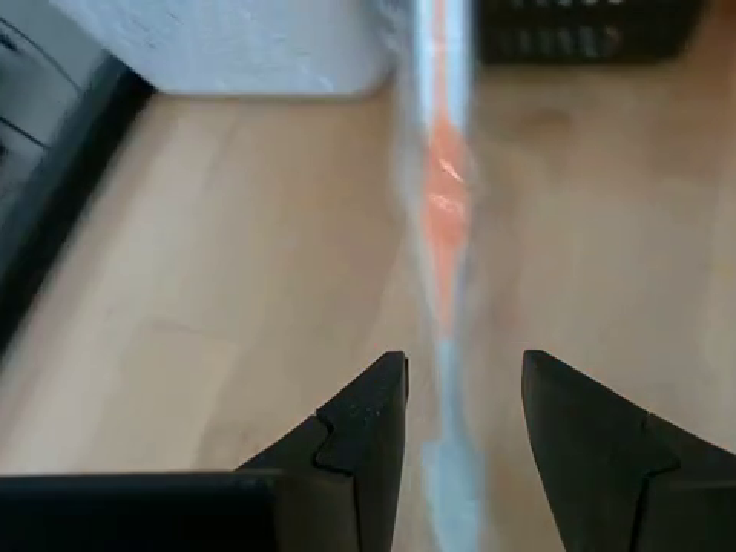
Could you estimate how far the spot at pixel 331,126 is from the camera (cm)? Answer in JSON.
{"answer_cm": 20.0}
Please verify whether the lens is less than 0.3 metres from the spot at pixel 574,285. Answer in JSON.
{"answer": true}
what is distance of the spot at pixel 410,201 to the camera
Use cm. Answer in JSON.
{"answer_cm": 17.2}
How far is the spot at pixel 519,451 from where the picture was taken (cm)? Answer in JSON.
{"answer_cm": 12.8}
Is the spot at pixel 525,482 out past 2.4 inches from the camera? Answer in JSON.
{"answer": true}
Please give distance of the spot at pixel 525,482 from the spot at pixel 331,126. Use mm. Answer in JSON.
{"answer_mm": 147}
